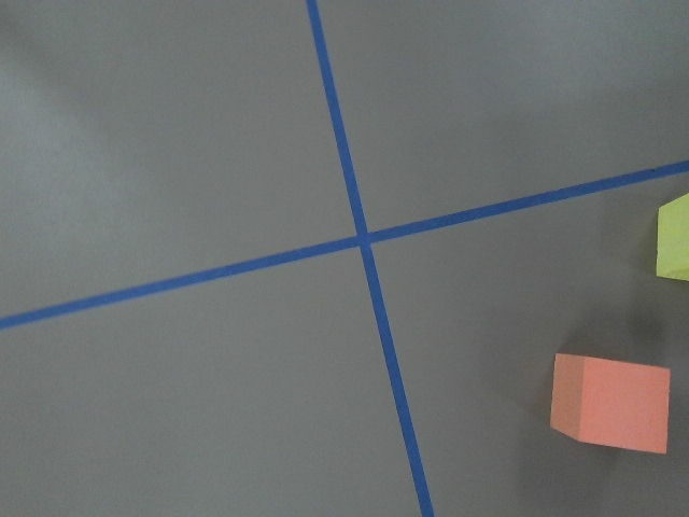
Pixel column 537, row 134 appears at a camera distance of 46 centimetres.
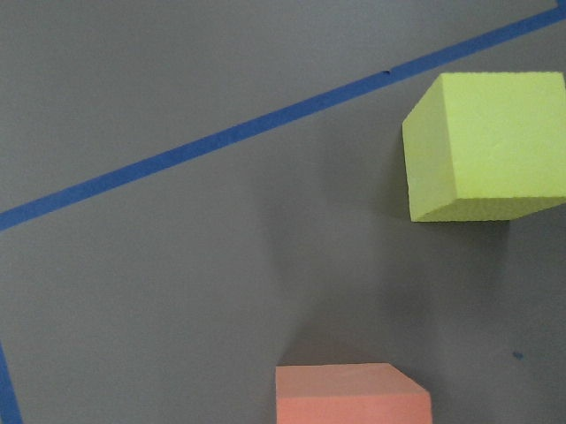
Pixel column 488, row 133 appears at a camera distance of 19 centimetres.
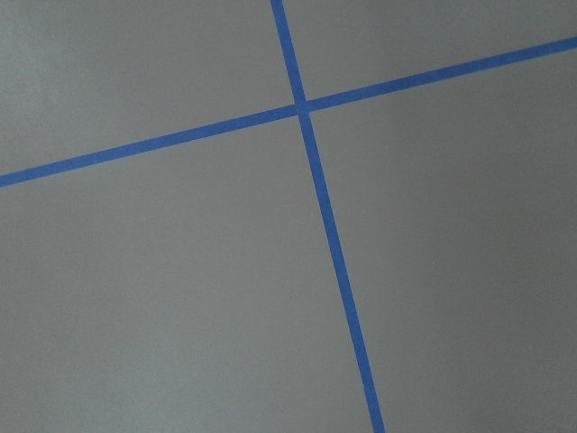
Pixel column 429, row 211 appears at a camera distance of 37 centimetres.
